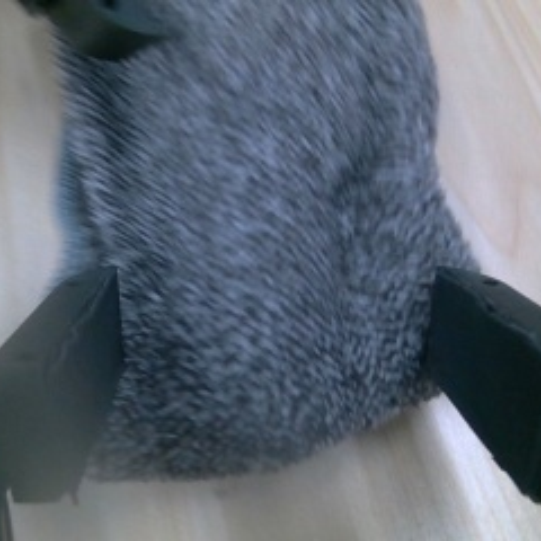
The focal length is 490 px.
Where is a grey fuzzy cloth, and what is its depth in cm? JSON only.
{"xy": [253, 197], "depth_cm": 9.4}
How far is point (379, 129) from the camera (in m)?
0.099
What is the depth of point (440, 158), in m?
0.139
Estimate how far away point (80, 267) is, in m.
0.100
